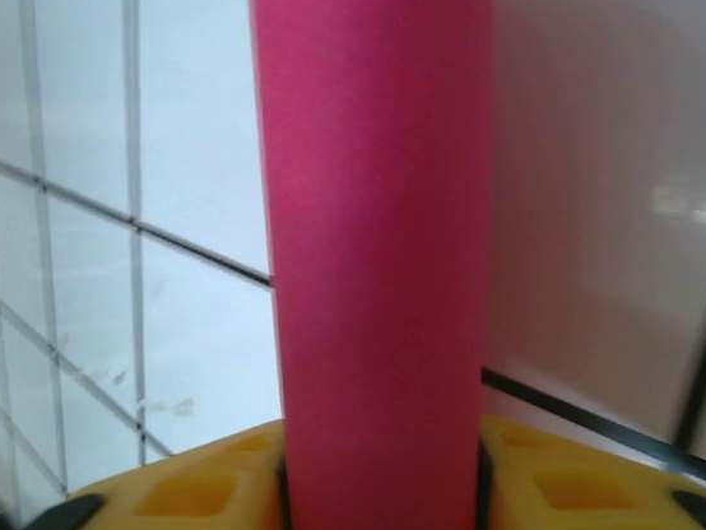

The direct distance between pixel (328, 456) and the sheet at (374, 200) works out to 1.4 in.
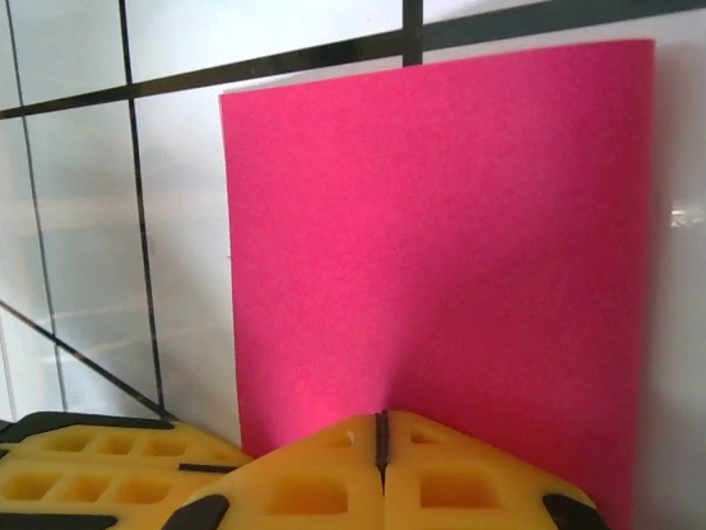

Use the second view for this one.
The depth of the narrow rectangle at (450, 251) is 3.1 in.
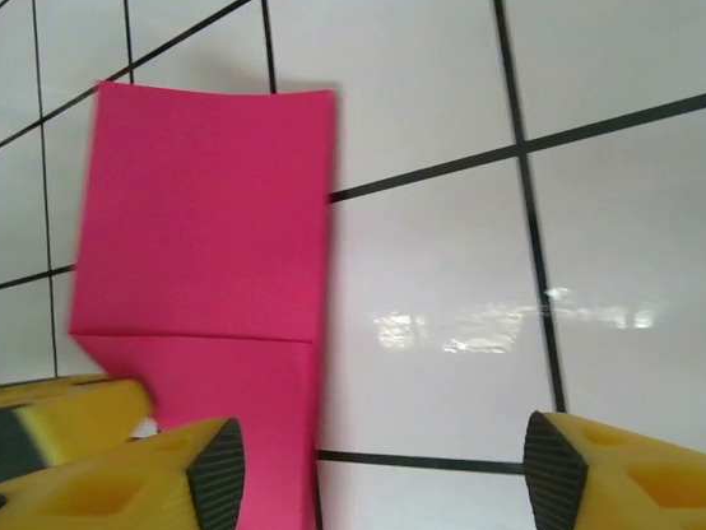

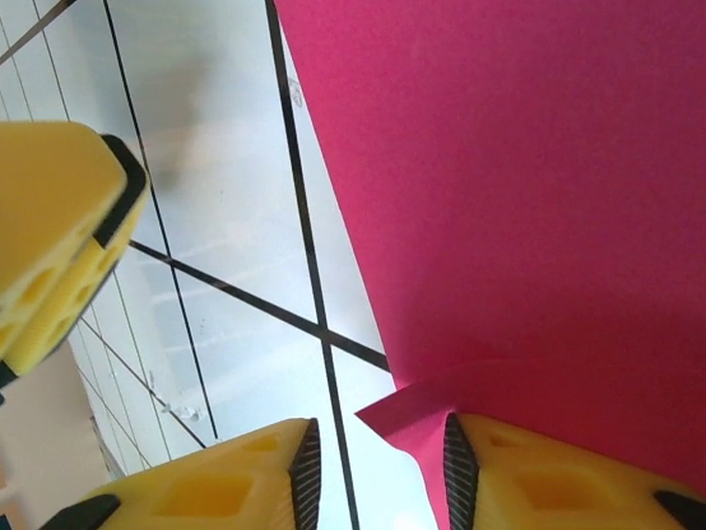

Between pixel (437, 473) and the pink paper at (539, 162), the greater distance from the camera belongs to pixel (437, 473).
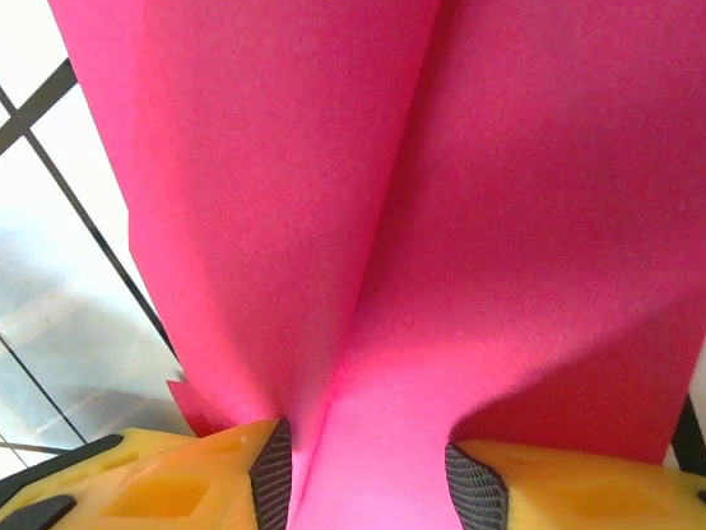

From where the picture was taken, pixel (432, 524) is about 3.9 in away.
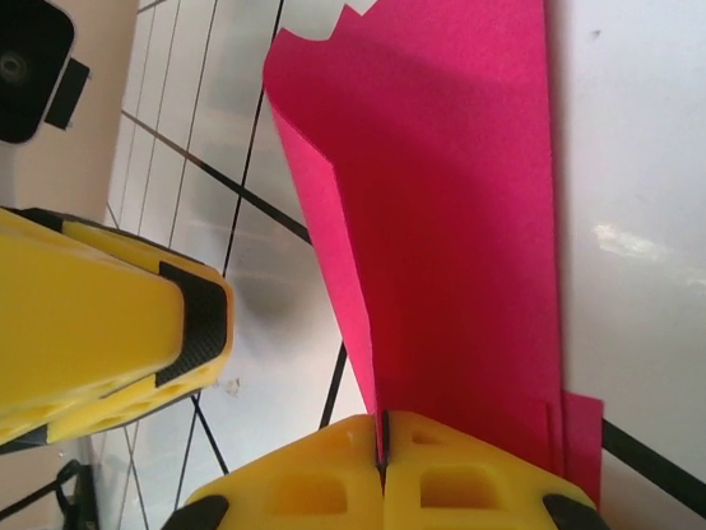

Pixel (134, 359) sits 3.6 in from the camera.
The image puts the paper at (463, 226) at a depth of 3.7 in.
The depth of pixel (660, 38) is 2.8 in.
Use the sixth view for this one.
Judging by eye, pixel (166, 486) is 10.3 in from the camera.
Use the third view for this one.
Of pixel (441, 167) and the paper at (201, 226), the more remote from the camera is the paper at (201, 226).
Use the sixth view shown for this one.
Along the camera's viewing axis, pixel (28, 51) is 5.6 in out.
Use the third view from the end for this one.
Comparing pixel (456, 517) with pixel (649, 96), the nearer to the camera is pixel (649, 96).
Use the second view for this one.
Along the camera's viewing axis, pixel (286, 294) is 4.4 in out.
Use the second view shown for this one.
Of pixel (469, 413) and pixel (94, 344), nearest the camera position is pixel (469, 413).
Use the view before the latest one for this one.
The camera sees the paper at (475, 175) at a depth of 2.5 in.
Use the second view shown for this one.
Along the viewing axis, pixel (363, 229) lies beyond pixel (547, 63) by 1.2 in.
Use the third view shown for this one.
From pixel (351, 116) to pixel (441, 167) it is 1.8 in.
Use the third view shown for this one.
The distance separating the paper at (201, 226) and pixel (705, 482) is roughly 7.3 in.
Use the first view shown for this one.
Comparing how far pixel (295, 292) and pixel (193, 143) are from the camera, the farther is pixel (193, 143).
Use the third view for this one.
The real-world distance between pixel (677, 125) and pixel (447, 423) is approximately 4.5 in.
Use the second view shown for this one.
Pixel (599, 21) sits 2.4 in from the camera.
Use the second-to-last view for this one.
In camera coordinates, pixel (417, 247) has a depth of 2.8 in.
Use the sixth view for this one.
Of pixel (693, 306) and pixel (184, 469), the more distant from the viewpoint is pixel (184, 469).
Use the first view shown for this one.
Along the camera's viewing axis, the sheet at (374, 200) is 2.3 in out.
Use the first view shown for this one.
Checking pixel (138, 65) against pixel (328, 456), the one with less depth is pixel (328, 456).
